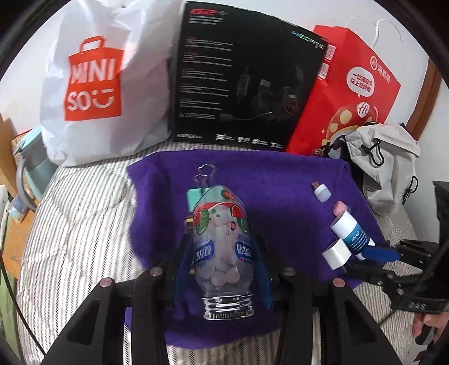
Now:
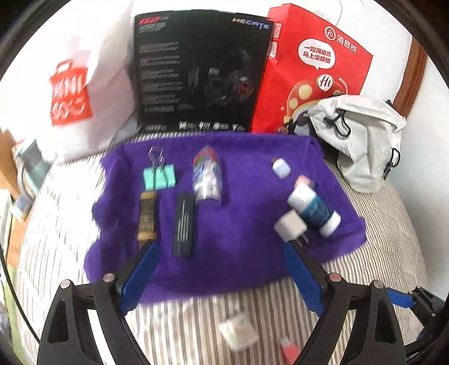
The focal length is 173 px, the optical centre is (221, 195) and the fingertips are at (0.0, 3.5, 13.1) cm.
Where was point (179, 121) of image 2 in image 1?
[217, 132]
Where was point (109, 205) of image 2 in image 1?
[151, 228]
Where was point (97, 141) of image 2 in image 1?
[121, 143]
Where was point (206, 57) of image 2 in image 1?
[259, 67]
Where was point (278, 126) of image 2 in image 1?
[316, 148]
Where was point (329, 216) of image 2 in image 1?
[366, 243]
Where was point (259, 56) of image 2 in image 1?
[310, 75]
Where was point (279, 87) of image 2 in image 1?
[324, 109]
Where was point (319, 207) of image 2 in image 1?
[360, 235]
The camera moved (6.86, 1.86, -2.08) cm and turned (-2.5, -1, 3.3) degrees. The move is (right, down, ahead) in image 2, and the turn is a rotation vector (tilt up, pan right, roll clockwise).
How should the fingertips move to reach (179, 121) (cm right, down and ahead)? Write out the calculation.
In image 1: (217, 132)
Lens distortion: too large to triangulate
Estimated depth ~ 28.6 cm
Right of the camera ~ -7.6 cm
Down from the camera ~ -13.3 cm
Offset = (right, down, depth) - fingertips = (-7.6, -13.3, 28.6) - (0.0, 3.5, 13.1) = (-7.6, -16.8, 15.5) cm
Between the fingers? no
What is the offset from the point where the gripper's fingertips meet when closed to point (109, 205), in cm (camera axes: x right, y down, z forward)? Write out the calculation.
In image 1: (151, 228)
Lens distortion: too large to triangulate
Estimated depth ~ 16.5 cm
Right of the camera ~ -12.7 cm
Down from the camera ~ 1.2 cm
Offset = (right, down, depth) - fingertips = (-12.7, 1.2, 16.5) - (0.0, 3.5, 13.1) = (-12.7, -2.3, 3.4) cm
Between the fingers? no
